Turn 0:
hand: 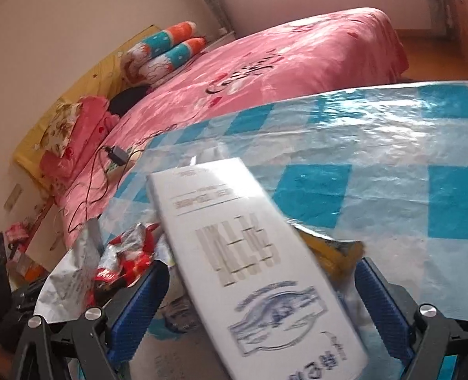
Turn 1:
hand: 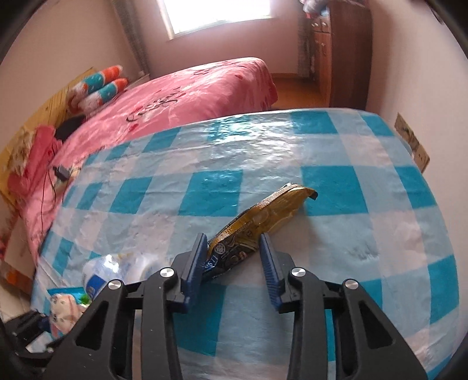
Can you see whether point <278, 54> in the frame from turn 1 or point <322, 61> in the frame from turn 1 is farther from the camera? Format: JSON {"estimate": "point <278, 54> in the frame from turn 1"}
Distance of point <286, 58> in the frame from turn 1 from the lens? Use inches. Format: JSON {"estimate_in": 67.5}
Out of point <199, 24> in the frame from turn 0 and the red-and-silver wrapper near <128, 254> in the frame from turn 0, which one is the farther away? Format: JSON {"estimate": "point <199, 24> in the frame from turn 0"}
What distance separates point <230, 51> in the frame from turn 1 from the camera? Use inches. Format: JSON {"estimate_in": 70.9}
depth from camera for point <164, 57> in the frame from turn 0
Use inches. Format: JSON {"estimate_in": 70.3}
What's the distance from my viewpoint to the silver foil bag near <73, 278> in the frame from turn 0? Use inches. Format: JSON {"estimate_in": 5.2}
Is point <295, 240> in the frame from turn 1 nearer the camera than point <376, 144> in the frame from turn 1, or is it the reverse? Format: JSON {"estimate": "point <295, 240> in the frame from turn 1"}
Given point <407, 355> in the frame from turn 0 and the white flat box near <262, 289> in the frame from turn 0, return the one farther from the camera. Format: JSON {"estimate": "white flat box near <262, 289> in the frame from turn 0"}
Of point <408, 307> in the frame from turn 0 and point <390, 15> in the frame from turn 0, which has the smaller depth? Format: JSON {"estimate": "point <408, 307> in the frame from turn 0"}
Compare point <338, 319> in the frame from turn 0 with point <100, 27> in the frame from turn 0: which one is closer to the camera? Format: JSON {"estimate": "point <338, 319> in the frame from turn 0"}
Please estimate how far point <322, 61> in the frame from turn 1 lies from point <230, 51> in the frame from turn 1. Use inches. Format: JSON {"estimate_in": 50.5}
